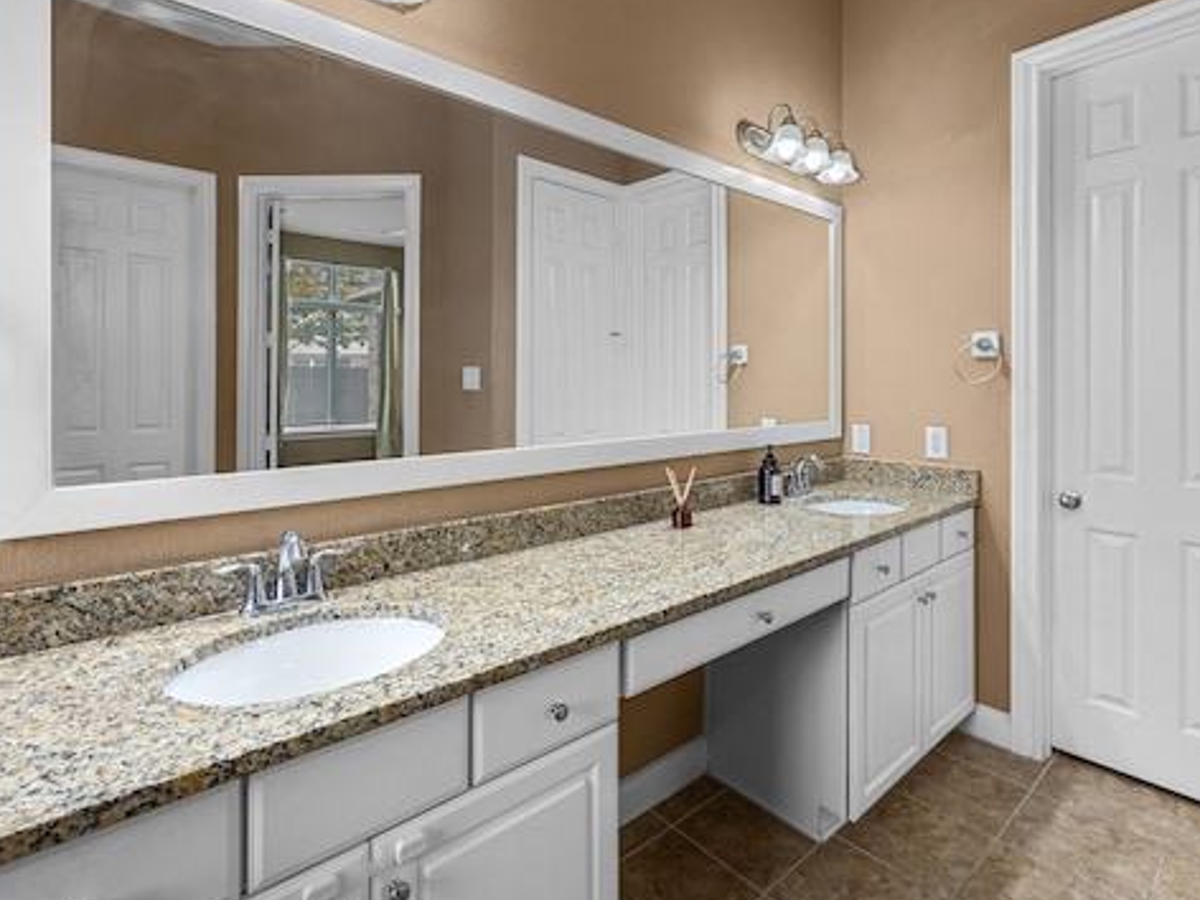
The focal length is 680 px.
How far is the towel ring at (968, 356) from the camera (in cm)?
233.4
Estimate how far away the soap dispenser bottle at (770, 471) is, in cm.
224.4
